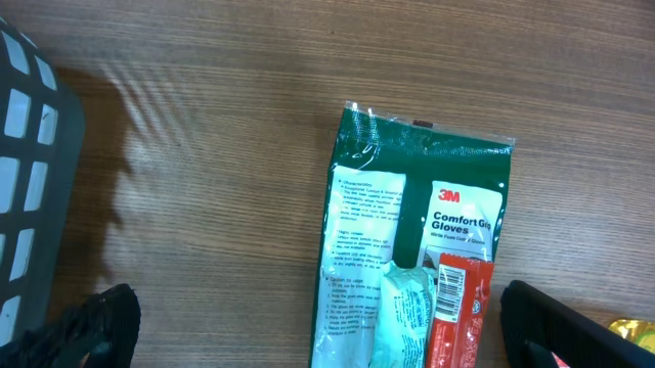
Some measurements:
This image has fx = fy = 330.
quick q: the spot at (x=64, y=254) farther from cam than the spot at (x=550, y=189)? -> No.
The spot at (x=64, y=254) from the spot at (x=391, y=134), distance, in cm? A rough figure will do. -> 24cm.
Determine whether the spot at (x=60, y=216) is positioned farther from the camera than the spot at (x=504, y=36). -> No.
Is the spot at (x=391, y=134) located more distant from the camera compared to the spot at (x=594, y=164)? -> No.
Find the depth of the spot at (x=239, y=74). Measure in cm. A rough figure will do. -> 24cm.
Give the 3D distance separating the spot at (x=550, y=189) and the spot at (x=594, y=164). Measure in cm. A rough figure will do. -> 5cm.
